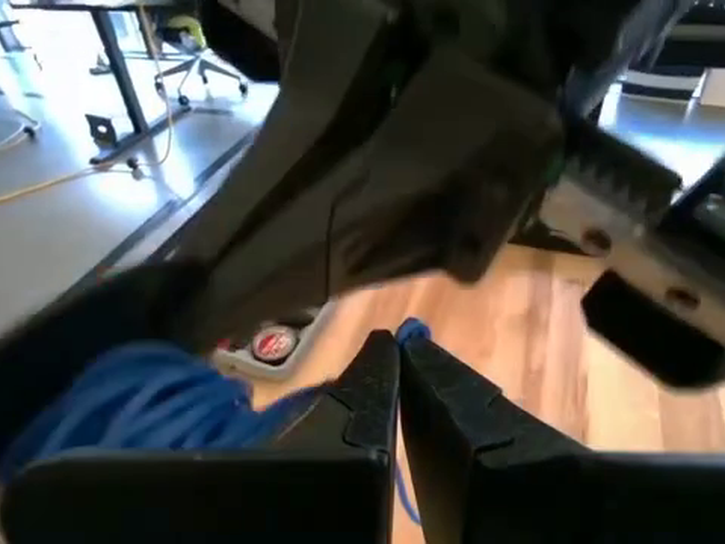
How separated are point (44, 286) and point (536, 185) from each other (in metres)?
2.213

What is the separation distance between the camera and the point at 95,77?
370.9 centimetres

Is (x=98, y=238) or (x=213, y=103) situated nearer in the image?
(x=98, y=238)

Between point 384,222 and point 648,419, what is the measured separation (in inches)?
15.08

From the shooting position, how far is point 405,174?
98mm

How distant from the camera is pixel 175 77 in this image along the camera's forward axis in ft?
11.324

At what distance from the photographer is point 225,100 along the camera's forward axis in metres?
3.361

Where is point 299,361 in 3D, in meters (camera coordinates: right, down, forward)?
(-0.057, 0.081, 0.437)

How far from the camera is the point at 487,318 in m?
0.480

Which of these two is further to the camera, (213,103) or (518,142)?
(213,103)

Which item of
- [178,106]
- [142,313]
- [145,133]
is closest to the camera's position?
[142,313]

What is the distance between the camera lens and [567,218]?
111 mm

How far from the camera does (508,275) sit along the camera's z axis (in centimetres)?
52.5

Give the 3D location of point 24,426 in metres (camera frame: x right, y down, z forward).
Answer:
(-0.051, 0.023, 0.071)

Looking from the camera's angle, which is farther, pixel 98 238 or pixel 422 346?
pixel 98 238

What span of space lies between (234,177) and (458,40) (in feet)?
0.178

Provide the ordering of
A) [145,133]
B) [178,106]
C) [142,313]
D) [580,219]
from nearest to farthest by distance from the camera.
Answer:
[142,313] → [580,219] → [145,133] → [178,106]

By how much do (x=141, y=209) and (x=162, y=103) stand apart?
4.235 ft

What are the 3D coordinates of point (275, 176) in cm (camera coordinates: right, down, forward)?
(-1.8, -2.0, 10.0)

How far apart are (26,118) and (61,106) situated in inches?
9.40

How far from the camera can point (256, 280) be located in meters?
0.093

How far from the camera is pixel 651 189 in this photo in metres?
0.100

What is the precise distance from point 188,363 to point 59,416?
0.073 ft
